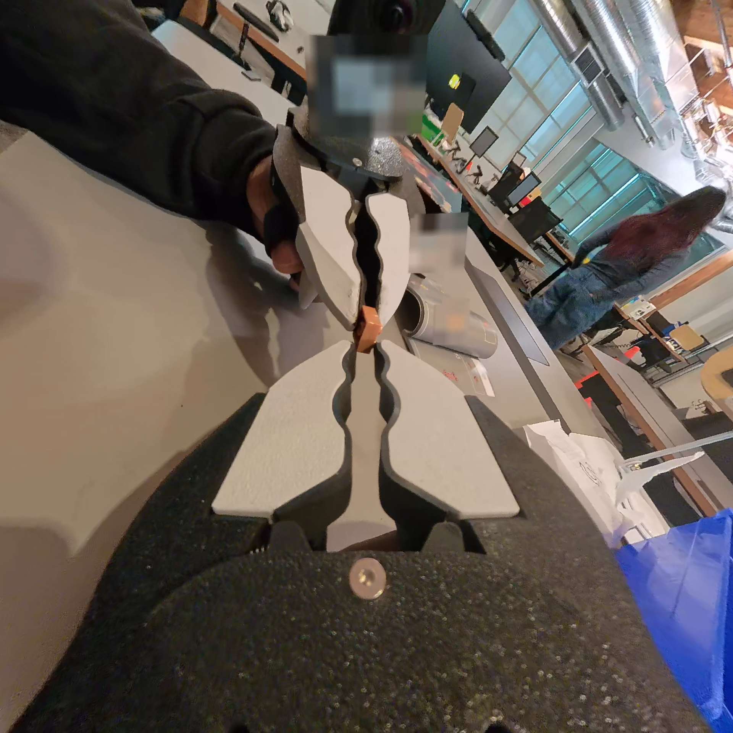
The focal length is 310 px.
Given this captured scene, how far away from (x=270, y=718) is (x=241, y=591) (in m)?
0.015

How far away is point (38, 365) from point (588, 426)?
0.628 meters

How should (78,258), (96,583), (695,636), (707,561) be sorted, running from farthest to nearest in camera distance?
(707,561)
(78,258)
(695,636)
(96,583)

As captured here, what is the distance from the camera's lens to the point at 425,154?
3.254m

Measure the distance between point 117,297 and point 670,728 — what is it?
0.246m

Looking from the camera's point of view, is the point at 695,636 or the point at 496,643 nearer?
the point at 496,643

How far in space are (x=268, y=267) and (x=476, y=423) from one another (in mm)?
246

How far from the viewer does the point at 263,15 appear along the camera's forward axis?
1.554 meters

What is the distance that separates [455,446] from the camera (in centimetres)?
7.8

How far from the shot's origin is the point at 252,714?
3.7cm

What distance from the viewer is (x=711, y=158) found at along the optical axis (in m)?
4.807

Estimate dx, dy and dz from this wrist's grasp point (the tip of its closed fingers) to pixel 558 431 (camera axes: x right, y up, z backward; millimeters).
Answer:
(238, -91, -237)

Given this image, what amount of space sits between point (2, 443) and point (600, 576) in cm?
19.3

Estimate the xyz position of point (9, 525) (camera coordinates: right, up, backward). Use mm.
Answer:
(-126, -56, -108)

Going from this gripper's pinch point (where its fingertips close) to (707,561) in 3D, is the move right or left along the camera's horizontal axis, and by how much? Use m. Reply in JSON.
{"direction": "right", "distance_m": 0.224}

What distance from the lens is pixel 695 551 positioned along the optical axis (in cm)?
22.8

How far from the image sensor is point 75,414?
13.7cm

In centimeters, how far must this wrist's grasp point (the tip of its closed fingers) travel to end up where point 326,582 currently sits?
10.5

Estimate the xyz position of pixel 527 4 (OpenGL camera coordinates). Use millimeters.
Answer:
(2616, 5874, -4988)

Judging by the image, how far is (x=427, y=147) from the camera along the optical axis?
3.023 metres

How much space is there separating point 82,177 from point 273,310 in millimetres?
155

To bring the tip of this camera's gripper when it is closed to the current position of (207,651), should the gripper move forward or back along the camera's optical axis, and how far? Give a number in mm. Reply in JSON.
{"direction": "back", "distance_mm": 102}

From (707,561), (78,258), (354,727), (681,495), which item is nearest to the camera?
(354,727)

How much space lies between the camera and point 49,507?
0.116 meters

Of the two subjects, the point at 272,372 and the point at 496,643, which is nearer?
the point at 496,643

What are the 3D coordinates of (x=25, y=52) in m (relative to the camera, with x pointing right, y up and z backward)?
(-0.212, 0.196, -0.191)

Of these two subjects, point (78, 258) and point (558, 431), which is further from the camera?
point (558, 431)
